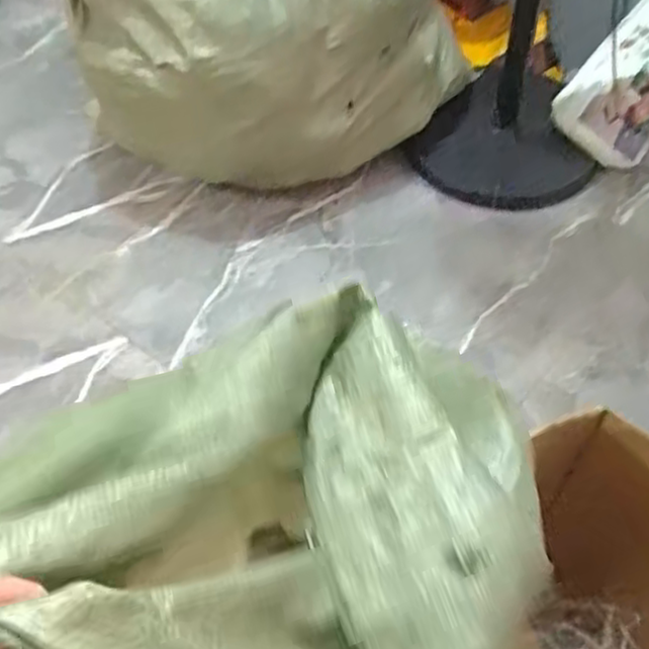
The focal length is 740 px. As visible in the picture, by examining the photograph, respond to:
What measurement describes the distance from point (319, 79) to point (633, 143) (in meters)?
0.644

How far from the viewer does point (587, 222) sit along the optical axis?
147.4 cm

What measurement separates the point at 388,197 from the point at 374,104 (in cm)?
19.3

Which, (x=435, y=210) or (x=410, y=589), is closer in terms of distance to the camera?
(x=410, y=589)

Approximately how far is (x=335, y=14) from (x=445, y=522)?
3.248 feet

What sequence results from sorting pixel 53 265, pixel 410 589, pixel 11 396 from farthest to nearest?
pixel 53 265
pixel 11 396
pixel 410 589

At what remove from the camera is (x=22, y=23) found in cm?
209.7

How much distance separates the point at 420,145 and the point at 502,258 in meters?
0.353

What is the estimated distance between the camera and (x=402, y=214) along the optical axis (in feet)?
4.918

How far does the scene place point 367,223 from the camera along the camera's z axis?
1.484 meters

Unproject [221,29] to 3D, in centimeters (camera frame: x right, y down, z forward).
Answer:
(-16.5, -47.4, 122.6)

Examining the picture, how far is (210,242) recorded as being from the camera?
151.6cm

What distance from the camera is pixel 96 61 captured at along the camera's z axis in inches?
50.93

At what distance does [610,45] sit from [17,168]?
128.1 centimetres

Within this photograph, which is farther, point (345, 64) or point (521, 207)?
point (521, 207)

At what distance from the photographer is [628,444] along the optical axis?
0.776 metres

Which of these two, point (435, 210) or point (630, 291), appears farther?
point (435, 210)

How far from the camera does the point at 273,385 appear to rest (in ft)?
1.947

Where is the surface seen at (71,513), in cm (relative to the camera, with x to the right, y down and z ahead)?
(-14.8, 11.1, 43.3)

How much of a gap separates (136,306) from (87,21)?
20.41 inches

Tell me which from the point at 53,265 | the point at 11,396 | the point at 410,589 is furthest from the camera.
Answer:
the point at 53,265

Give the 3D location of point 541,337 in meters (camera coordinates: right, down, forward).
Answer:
(0.386, 0.023, 1.313)

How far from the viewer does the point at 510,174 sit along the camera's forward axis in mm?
1556
